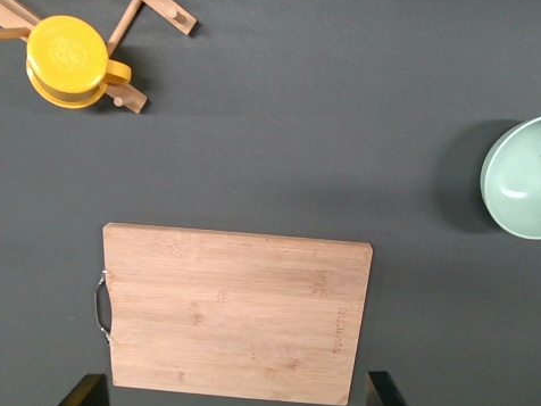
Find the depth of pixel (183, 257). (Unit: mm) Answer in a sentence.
The distance between the lens and pixel (183, 257) is 542 mm.
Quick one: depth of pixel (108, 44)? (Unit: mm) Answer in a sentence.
The photo places pixel (108, 44) at a depth of 486 mm.
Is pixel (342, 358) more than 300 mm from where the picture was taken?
yes
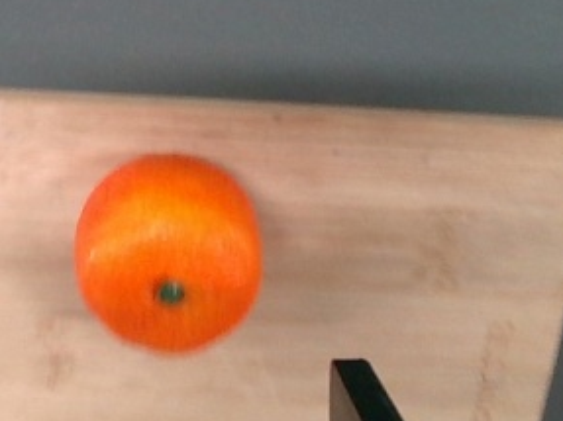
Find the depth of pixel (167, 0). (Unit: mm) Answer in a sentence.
The distance between the lens and pixel (167, 0) is 283 mm.
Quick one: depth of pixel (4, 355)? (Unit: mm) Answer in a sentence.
The photo places pixel (4, 355) at a depth of 319 mm.
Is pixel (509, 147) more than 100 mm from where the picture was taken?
yes
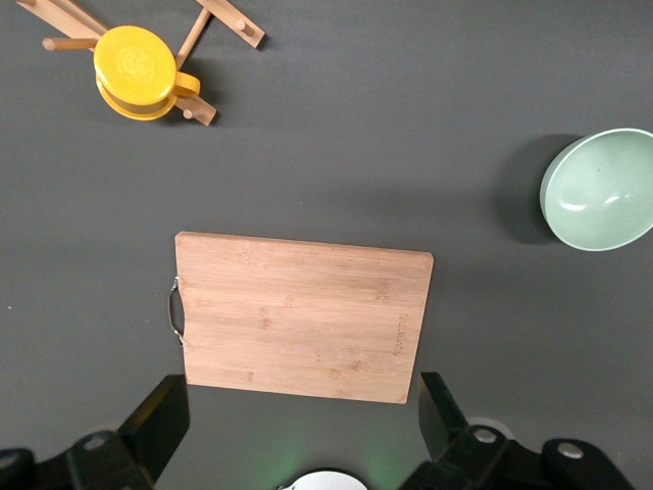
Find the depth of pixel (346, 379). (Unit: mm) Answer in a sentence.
The distance between the lens and pixel (346, 379) is 572 mm.
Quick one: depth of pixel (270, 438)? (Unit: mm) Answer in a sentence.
The photo places pixel (270, 438) at a depth of 635 mm.
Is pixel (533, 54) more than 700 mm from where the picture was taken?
no
